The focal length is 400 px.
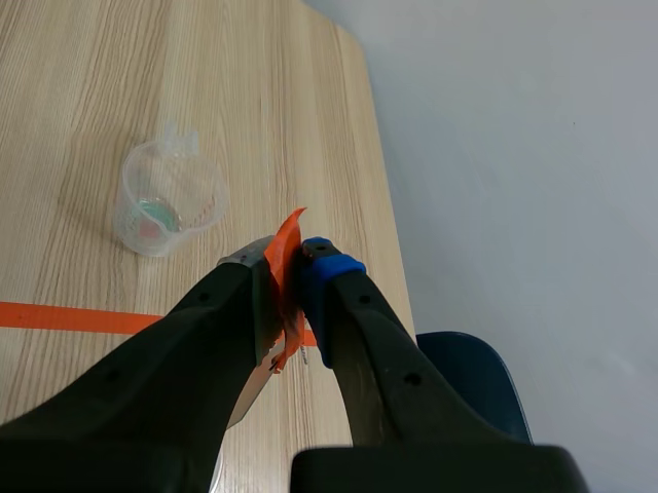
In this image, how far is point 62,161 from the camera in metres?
0.387

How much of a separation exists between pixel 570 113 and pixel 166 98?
0.743m

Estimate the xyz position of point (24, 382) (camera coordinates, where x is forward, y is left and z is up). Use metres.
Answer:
(0.306, 0.240, -0.107)

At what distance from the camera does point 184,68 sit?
53.1 centimetres

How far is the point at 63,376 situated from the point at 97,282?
8.4 cm

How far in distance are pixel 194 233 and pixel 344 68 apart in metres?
0.558

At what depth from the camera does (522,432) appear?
572mm

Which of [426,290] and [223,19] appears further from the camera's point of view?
[426,290]

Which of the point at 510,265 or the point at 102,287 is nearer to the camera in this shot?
the point at 102,287

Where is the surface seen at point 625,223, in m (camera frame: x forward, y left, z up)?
(0.879, -0.643, 0.046)

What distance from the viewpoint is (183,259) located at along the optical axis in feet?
1.403

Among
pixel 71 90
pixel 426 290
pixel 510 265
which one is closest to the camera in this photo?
pixel 71 90

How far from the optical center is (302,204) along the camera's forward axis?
1.869 feet

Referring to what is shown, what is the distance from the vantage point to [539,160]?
0.871 metres

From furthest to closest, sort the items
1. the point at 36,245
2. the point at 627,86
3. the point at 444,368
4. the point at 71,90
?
the point at 627,86, the point at 444,368, the point at 71,90, the point at 36,245

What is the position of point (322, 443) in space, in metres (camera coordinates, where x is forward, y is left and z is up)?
(0.445, 0.014, -0.222)

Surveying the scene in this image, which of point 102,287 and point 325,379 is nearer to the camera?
point 102,287

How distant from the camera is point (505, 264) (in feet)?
3.532

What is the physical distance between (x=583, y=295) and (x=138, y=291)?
106.7 cm

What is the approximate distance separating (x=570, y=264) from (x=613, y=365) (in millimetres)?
397

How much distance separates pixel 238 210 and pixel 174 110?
5.76 inches

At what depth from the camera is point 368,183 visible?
0.687m

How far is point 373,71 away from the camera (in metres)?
0.894
